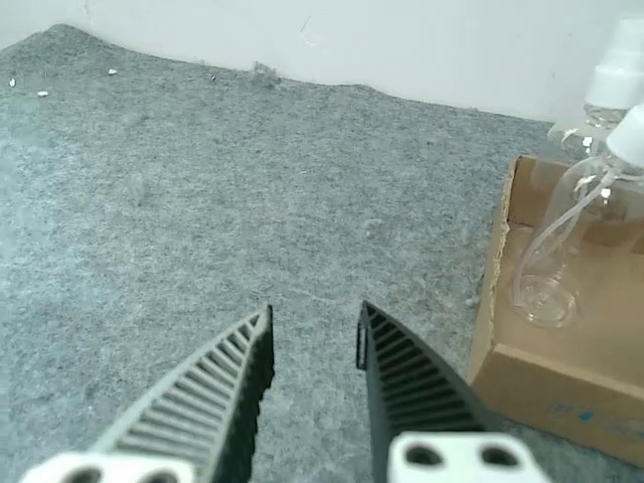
Which one is more in the foreground, the cardboard box seen at <523, 375> or the surface at <256, 28>?
The cardboard box seen at <523, 375>, it seems.
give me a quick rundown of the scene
Two ridged gripper fingers reach in from the bottom over a grey, felt-like surface. On the right is an open cardboard box with clear, white-topped plastic bottles in or by it. A plain white wall runs along the back, and most of the grey surface is empty apart from a few small bits of debris.
What's the as-the-crow-flies distance from the surface at <96, 353> to the cardboard box seen at <523, 375>?
About 20.5 cm.
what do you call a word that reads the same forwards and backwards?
A palindrome
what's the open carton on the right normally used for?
Holding, storing or shipping items
I want to know how far the surface at <532, 279> is from the camera.
Roughly 28.0 cm from the viewpoint.
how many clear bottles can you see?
There are two clear bottles, both at the right side of the view.
Which would the camera see as farther away: the surface at <179, 331> or the surface at <155, 51>?
The surface at <155, 51> is further away.
